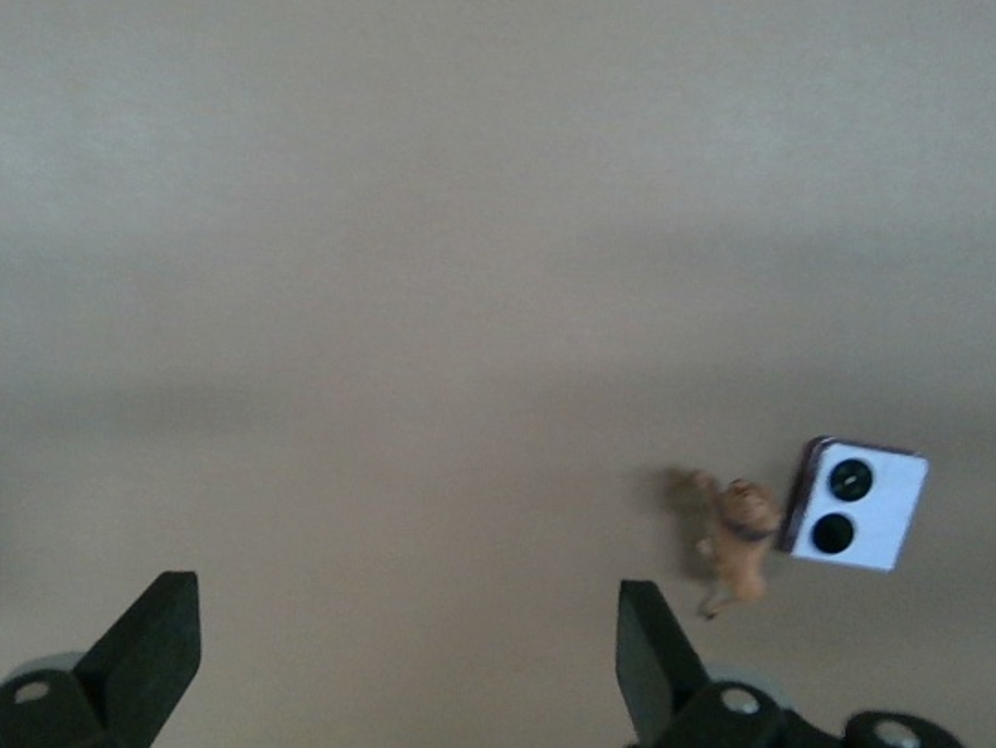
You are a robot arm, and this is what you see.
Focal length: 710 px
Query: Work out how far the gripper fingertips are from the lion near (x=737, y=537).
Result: About 33.3 cm.
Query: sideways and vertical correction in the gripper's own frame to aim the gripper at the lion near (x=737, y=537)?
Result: 18.4 cm to the right, 7.6 cm down.
